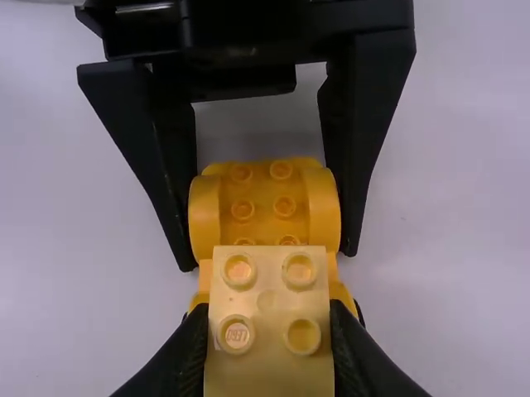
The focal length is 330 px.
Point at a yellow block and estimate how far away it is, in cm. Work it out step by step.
Position in the image: (269, 338)
Edge pixels: (209, 321), (329, 321)
Span in the image = 329 - 209 = 120 px
Real span: about 3.1 cm
Depth = focal length * real span / span in the image = 330 * 3.1 / 120 = 8.5 cm
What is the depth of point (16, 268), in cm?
14.2
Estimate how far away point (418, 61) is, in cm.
18.5
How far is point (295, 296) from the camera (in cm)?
8.6
